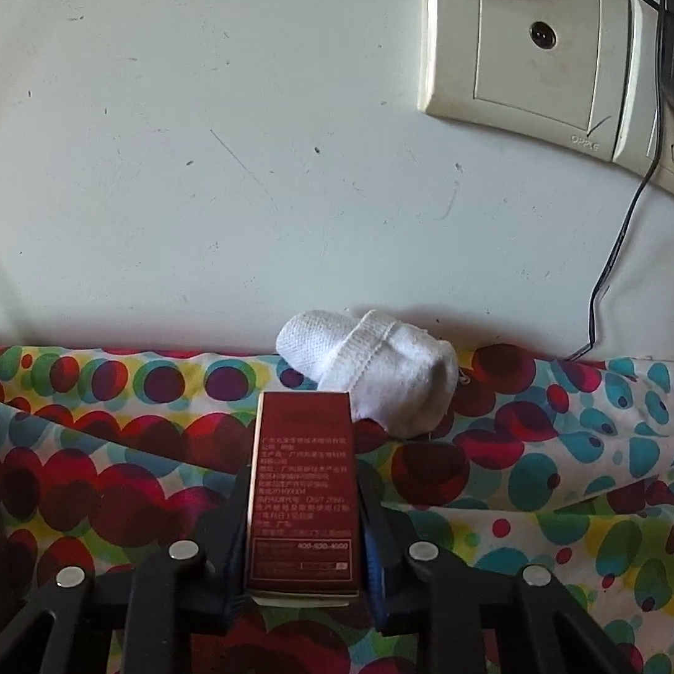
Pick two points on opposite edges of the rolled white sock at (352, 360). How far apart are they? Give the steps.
Real size ~ 7.4 cm
Edge pixels: (280, 331), (451, 400)
Apparent size = sqrt((451 - 280)**2 + (400 - 331)**2) = 184 px
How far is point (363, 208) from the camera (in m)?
0.138
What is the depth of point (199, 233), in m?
0.149
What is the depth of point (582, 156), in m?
0.103
